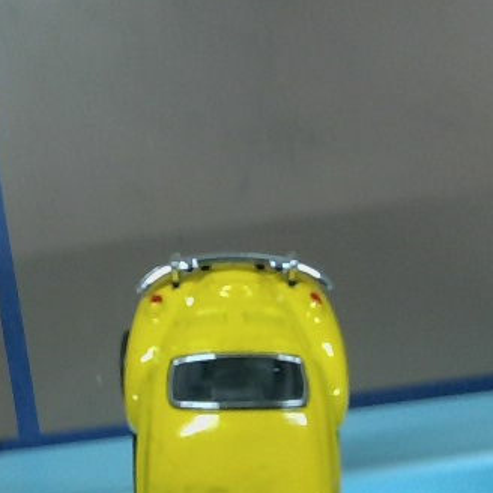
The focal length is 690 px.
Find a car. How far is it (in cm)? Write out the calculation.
Location: (235, 361)
Endpoints: (135, 456), (338, 454)
Apparent span = √((338 − 135)² + (456 − 454)²) = 203 px
Real span ≈ 4.0 cm
Distance = focal length × real span ÷ apparent span = 690 × 4.0 ÷ 203 = 13.6 cm
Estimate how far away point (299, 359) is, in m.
0.139
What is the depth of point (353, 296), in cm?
31.6
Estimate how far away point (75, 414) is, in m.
0.324
